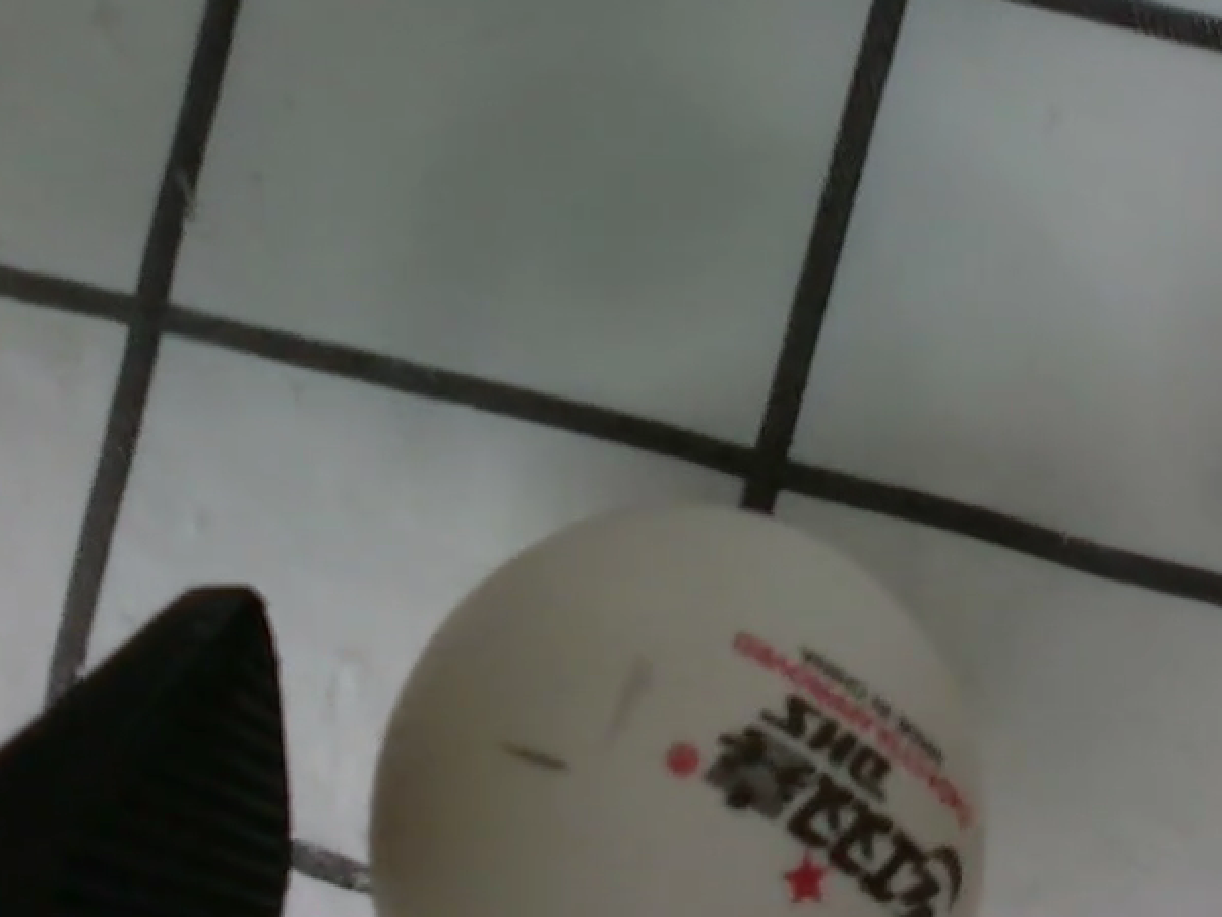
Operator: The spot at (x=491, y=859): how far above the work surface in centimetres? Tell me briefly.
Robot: It's 3.6 cm up.
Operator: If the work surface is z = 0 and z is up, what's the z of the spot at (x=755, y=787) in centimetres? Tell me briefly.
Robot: It's 3.6 cm up.
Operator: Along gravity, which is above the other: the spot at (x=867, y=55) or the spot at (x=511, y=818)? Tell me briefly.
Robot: The spot at (x=511, y=818) is higher.
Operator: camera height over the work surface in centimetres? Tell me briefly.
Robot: The camera is at 14.6 cm.
